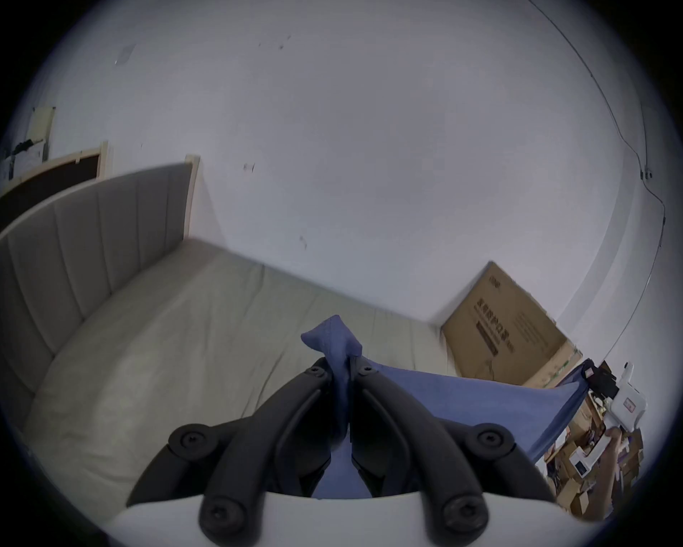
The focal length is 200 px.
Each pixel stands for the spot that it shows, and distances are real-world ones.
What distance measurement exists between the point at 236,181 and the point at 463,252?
1110 millimetres

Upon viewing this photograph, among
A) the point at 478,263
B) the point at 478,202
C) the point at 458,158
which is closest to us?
the point at 458,158

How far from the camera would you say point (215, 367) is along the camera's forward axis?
0.433m

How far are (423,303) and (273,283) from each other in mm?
774

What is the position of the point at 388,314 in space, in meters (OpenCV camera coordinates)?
(0.238, 0.207, 1.011)

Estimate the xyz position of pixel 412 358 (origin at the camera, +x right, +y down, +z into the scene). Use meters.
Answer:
(0.308, 0.368, 0.798)

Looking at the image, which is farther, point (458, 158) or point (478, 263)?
point (478, 263)

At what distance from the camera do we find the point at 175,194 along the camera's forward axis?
2.009 feet

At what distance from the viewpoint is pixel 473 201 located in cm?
77.2

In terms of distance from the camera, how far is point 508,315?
27.81 inches

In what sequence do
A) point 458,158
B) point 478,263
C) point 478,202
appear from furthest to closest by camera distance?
point 478,263 > point 478,202 > point 458,158

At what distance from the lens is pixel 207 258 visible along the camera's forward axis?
0.762m

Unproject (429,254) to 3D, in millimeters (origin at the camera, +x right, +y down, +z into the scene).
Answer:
(417, -89, 911)

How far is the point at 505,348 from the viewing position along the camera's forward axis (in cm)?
65.5

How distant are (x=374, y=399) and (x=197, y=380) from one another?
1.729 feet

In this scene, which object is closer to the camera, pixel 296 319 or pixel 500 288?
pixel 296 319

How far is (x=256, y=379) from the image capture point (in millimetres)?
467

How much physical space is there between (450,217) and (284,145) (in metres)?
0.772

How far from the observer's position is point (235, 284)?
2.363 feet

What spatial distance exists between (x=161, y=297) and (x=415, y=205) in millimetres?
1021

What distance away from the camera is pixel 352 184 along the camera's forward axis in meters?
0.765

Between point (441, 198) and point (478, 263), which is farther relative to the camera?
point (478, 263)

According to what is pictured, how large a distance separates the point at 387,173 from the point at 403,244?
32.0 centimetres
